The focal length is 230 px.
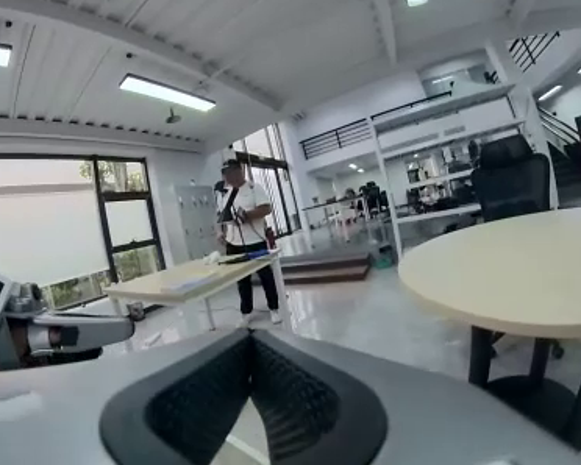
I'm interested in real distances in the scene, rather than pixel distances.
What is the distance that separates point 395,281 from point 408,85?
18.873 ft

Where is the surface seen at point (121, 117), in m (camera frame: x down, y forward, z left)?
(-1.629, 2.585, 2.377)

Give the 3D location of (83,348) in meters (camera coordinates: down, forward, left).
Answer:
(0.116, 0.161, 0.190)

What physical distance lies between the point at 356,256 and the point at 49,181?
4.491 meters

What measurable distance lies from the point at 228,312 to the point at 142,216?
2347mm

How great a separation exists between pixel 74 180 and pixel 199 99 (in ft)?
7.518

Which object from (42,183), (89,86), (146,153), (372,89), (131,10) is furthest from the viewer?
(372,89)

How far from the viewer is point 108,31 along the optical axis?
43.70 inches

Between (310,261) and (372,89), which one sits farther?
(372,89)

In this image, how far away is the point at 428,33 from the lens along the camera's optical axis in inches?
91.33

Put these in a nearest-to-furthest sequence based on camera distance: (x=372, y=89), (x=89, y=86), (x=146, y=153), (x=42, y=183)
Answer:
1. (x=89, y=86)
2. (x=42, y=183)
3. (x=146, y=153)
4. (x=372, y=89)

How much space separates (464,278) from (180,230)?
353.6 cm

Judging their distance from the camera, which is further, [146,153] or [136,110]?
[146,153]

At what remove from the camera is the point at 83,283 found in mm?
2570

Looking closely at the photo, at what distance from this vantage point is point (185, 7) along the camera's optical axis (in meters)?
1.323

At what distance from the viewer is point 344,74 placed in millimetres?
3060

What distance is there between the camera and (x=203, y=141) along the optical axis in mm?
4395

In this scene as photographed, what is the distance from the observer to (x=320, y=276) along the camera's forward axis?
3230 mm

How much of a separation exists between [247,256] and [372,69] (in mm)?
3168

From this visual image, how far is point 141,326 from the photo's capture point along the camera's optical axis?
2522mm

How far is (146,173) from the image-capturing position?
363.0cm

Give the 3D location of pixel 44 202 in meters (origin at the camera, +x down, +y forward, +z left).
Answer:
(-0.357, 2.145, 3.284)

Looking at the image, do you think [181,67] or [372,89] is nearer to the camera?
[181,67]
